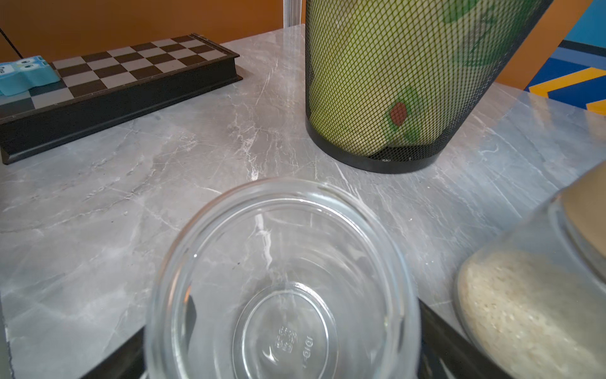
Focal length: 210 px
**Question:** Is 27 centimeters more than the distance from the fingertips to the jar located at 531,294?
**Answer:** Yes.

